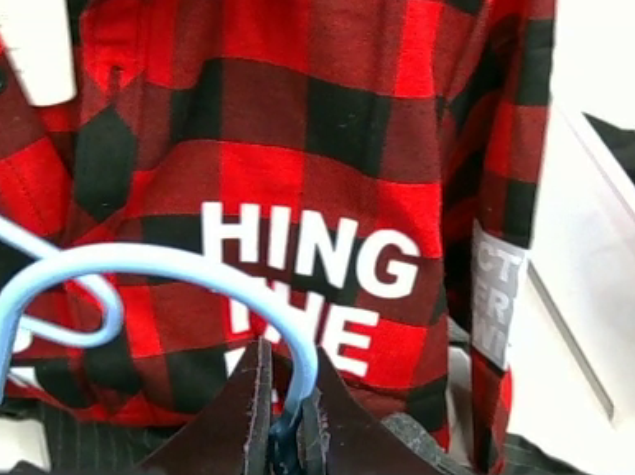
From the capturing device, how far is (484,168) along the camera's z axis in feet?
1.079

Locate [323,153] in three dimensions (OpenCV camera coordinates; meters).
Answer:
(0.002, -0.038, 0.294)

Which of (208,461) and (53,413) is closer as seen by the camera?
(208,461)

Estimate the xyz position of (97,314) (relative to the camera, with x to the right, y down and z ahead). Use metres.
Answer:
(-0.109, 0.038, 0.313)

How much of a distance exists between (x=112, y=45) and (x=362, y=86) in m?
0.099

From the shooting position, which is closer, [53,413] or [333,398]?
[333,398]

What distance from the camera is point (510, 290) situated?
331 mm

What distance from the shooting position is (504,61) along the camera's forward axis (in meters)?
0.295

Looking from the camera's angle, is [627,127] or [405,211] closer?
[405,211]

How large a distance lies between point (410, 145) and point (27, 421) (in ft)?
1.102

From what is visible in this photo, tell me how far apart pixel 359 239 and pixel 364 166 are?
4.1cm

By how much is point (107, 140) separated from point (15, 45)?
0.057 meters

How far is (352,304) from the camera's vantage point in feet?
1.061

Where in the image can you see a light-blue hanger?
(150, 263)

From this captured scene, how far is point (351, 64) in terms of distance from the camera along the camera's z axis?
0.261 meters

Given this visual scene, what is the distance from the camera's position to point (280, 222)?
0.318 m

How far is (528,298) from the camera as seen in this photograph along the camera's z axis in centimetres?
61.4

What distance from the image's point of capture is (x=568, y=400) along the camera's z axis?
550 millimetres
